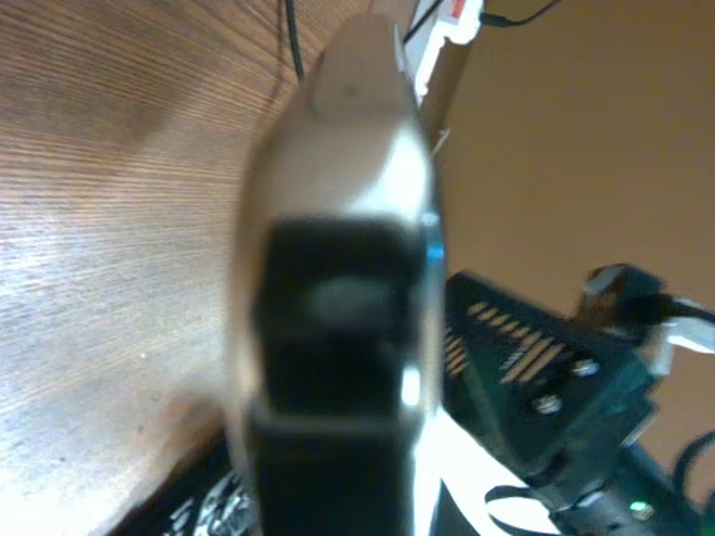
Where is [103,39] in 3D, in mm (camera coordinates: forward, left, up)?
(178, 92, 83)

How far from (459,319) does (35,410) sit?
19.1 cm

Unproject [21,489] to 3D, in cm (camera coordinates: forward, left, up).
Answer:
(22.9, 15.6, -10.3)

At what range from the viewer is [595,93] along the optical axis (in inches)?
30.81

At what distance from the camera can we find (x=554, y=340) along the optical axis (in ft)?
0.639

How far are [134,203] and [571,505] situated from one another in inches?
9.29

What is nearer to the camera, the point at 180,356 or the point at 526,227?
the point at 180,356

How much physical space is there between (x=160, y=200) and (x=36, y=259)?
67mm

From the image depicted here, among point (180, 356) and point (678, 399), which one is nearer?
point (180, 356)

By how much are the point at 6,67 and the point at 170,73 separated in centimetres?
7.2

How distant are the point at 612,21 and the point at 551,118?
173 millimetres

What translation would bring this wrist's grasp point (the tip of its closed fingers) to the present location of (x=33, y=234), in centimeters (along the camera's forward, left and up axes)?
(8.8, 12.3, 4.6)

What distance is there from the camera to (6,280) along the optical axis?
18.0 cm

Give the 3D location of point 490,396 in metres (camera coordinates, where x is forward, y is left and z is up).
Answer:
(0.191, -0.053, -0.052)

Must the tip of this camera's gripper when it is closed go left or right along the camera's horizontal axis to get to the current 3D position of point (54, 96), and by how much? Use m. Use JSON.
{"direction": "left", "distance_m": 0.107}

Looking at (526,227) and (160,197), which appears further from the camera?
(526,227)

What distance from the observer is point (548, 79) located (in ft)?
2.651

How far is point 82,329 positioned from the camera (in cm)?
22.6

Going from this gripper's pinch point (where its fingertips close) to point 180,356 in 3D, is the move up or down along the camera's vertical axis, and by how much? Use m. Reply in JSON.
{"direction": "down", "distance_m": 0.024}

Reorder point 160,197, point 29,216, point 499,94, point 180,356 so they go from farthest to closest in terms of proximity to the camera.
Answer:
1. point 499,94
2. point 180,356
3. point 160,197
4. point 29,216

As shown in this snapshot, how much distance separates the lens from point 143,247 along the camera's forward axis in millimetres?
243

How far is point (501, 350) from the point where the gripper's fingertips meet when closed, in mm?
117

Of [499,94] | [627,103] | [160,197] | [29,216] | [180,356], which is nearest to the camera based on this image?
[29,216]

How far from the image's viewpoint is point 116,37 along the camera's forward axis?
0.598 feet

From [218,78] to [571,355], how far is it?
211 mm

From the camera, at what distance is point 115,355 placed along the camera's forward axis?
25.5 cm

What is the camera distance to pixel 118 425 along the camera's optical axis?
284 millimetres
